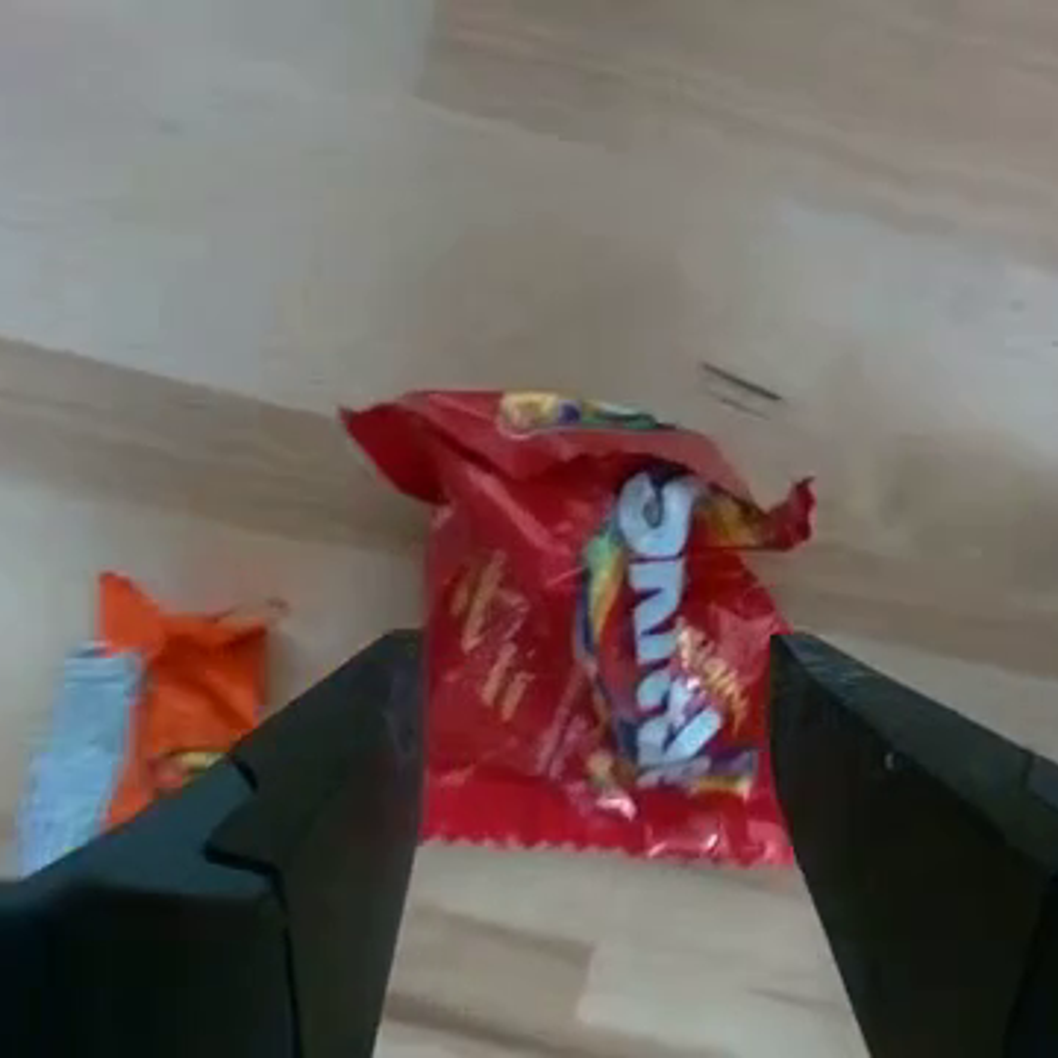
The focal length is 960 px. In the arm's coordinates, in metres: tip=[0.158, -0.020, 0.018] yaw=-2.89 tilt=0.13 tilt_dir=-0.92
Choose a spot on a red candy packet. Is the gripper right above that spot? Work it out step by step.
Red candy packet: pixel (609, 692)
Spot straight below the gripper: (620, 653)
Offset right in the image ≈ -0.001 m
Offset up in the image ≈ -0.006 m
Image right, in the arm's axes = (cos(yaw), sin(yaw)) = (cos(-2.89), sin(-2.89)) = (-0.969, -0.249)
Image up, in the arm's axes = (-sin(yaw), cos(yaw)) = (0.249, -0.969)
Move = offset right × image right + offset up × image up = -0.001 × (-0.969, -0.249) + (-0.006) × (0.249, -0.969) = (-0.001, 0.006) m
Goal = tip + move = (0.158, -0.020) + (-0.001, 0.006) = (0.157, -0.014) m
Distance to move = √((-0.001)² + 0.006²) = 0.006 m
Lined up (within 0.02 m)? 0.006 < 0.02, so yes
